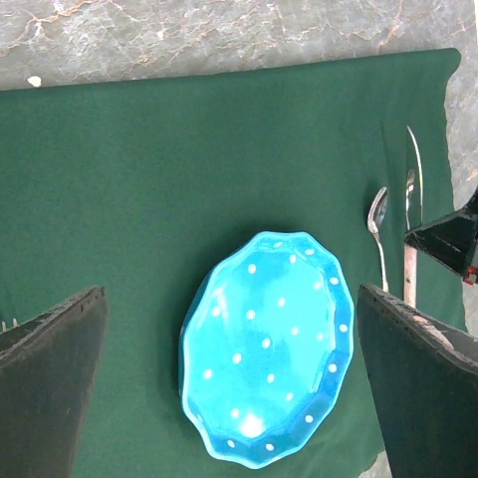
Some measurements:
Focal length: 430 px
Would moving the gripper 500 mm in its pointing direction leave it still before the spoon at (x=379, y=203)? nope
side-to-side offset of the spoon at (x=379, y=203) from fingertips 0.160 m to the right
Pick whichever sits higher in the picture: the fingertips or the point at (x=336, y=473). the fingertips
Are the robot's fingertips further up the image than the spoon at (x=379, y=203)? nope
